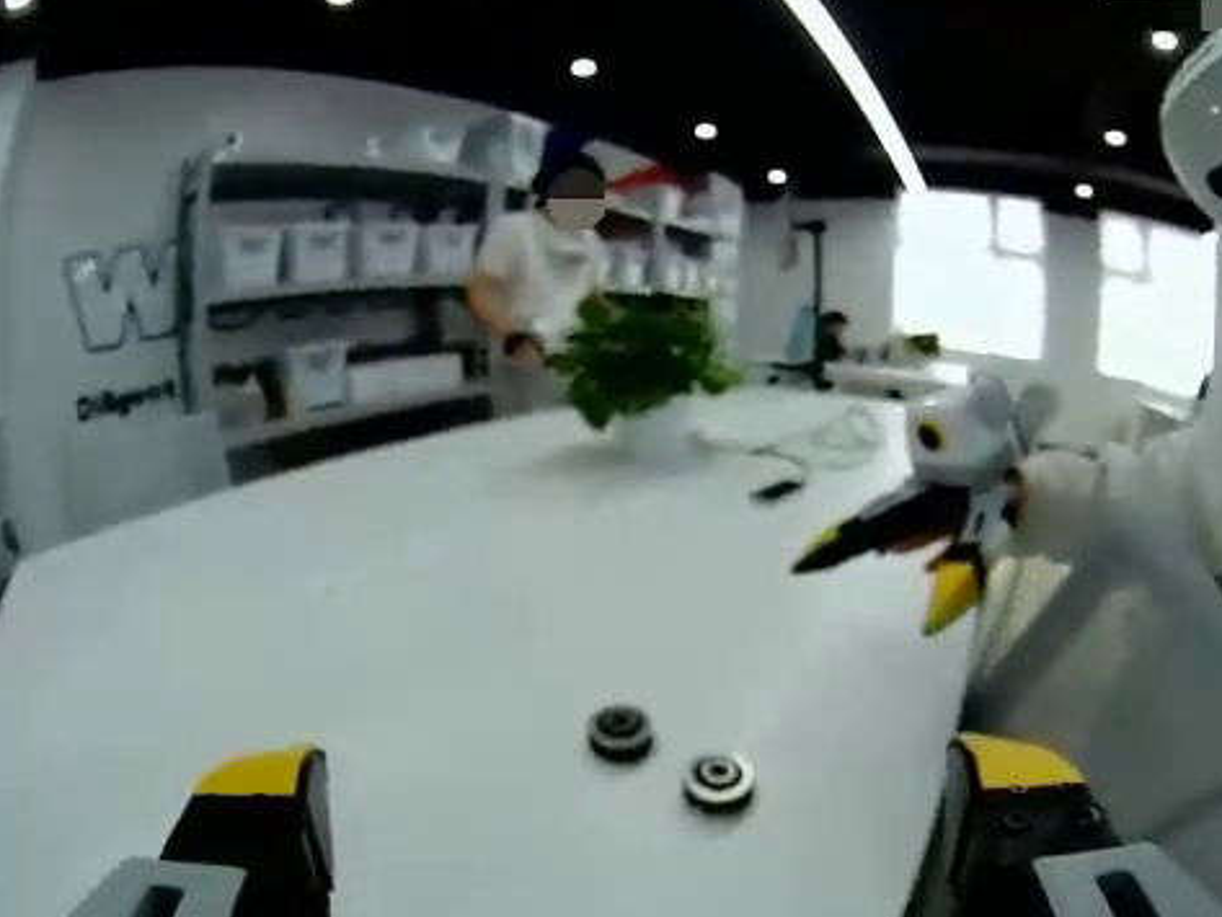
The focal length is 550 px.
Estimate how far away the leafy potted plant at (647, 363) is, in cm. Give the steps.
Real size ≈ 25.4 cm
Opposite edges: (579, 311), (690, 396)
Size in pixels = √((690 - 579)² + (396 - 311)²) = 140 px
Depth = focal length × real size / size in pixels = 550 × 25.4 / 140 = 99.8 cm
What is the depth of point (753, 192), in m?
5.079
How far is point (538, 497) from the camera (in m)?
0.826
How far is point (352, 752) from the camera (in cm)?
31.2
